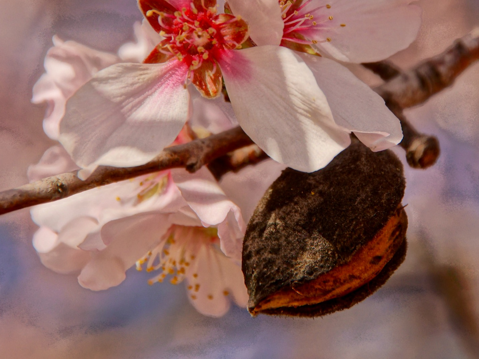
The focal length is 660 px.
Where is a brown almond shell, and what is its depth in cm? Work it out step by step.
Location: (323, 229)
Opposite edges: (249, 296), (399, 163)
Span in pixels = sqrt((399 - 249)^2 + (296 - 163)^2) = 200 px
Real span ≈ 3.0 cm
Depth = focal length * real span / span in pixels = 660 * 3.0 / 200 = 9.9 cm
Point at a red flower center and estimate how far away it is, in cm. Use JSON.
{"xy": [194, 34], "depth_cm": 10.2}
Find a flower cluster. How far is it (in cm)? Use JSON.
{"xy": [214, 51], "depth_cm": 10.2}
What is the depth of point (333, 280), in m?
0.099
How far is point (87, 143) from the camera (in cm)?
8.7
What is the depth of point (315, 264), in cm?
9.7
